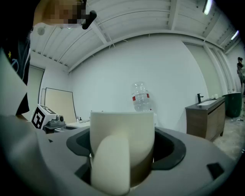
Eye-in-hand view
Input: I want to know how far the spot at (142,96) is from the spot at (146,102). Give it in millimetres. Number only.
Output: 82
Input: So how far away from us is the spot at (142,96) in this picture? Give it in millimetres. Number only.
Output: 698
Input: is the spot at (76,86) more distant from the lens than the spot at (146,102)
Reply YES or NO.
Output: YES
